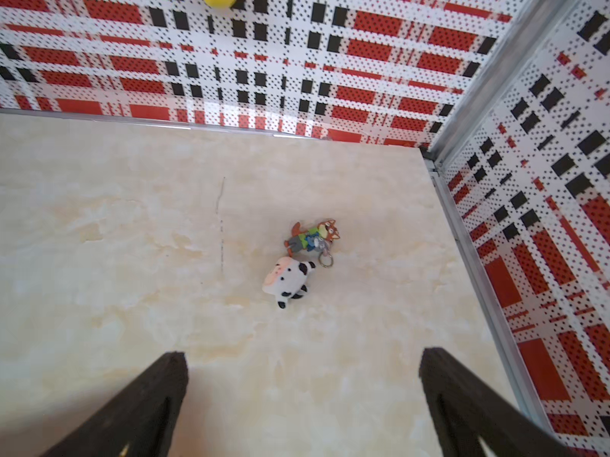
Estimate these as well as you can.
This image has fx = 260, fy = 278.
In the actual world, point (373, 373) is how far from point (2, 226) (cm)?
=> 48.8 centimeters.
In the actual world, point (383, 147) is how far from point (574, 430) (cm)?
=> 46.8 centimeters.
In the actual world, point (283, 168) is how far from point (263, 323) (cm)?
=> 24.8 centimeters.
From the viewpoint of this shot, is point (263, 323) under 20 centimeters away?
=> No.
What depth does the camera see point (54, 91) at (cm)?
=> 41.8 centimeters.
